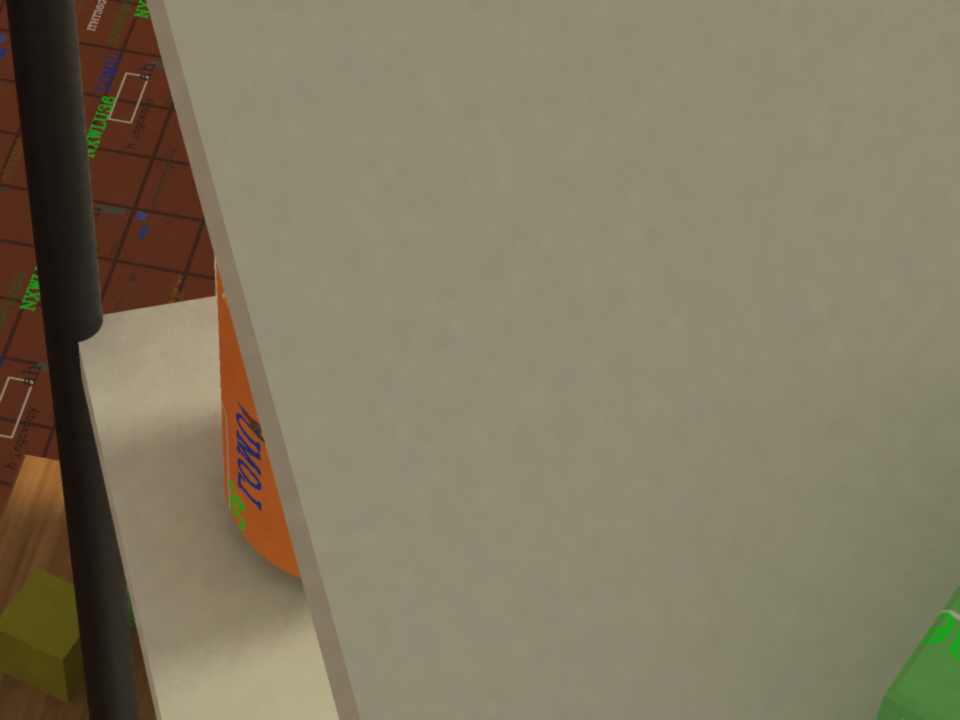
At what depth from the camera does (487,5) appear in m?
0.371

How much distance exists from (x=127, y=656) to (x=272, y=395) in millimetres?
510

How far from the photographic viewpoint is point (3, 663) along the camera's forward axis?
0.984 metres

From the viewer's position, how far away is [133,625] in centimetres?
100.3

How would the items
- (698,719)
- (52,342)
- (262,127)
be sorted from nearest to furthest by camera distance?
(698,719) → (262,127) → (52,342)

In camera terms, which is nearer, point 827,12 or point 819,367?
point 819,367

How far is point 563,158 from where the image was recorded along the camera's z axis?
0.353m

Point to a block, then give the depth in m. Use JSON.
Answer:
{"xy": [43, 637], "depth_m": 0.965}

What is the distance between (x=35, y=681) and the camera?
0.982 meters

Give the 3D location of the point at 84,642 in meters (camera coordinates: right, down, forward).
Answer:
(-0.119, 0.085, 0.814)

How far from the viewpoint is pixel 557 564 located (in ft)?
1.027

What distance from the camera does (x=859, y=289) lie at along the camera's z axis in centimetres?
34.2

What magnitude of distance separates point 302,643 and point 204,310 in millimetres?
106

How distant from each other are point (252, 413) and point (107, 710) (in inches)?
10.05

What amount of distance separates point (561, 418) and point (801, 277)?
3.9 cm

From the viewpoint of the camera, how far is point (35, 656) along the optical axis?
0.968 metres

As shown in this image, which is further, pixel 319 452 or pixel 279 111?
pixel 279 111

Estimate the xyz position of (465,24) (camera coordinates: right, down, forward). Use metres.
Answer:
(-0.002, -0.046, 0.368)
